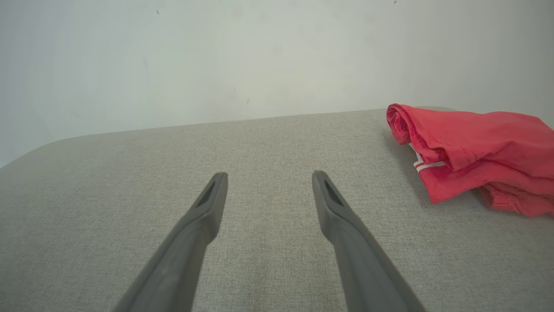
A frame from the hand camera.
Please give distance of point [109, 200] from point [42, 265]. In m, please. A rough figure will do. 0.09 m.
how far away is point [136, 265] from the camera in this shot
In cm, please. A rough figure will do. 19 cm.
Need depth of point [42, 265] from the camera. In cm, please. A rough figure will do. 20 cm.
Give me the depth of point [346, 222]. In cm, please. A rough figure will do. 8 cm.
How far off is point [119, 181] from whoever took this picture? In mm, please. 296 mm.
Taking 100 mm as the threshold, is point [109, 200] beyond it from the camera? Yep.
